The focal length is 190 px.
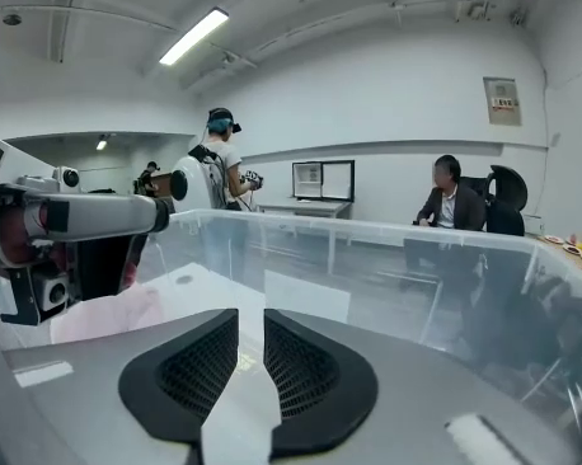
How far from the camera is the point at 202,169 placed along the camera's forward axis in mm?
1052

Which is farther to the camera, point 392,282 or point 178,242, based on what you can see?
point 178,242

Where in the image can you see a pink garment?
(104, 314)

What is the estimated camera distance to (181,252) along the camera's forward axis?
39.7cm

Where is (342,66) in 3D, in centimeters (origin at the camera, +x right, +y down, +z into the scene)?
(80.3, -218.5, 207.2)

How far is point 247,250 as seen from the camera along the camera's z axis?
1.201 ft

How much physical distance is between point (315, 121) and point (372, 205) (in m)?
1.438

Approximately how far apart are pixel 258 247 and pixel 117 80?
13.298ft

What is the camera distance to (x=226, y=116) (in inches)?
48.20

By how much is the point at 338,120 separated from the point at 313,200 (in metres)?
1.181

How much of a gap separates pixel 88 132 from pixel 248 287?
368.0 centimetres

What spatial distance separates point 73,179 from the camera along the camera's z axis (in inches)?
4.15

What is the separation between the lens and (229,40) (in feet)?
6.363

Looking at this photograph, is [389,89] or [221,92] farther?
[221,92]

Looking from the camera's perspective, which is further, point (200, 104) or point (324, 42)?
point (200, 104)

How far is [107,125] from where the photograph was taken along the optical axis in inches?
75.32

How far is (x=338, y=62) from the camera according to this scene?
206.7 cm

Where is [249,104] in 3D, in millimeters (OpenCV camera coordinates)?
(-658, -2269, 2907)
